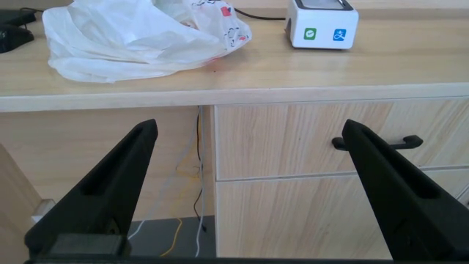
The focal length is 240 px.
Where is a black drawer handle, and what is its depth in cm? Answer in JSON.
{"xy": [411, 139], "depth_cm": 34.9}
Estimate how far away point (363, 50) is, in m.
0.387
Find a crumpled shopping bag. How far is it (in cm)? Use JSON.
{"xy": [139, 40], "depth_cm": 23.8}
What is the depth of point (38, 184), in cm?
102.4
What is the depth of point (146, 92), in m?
0.286
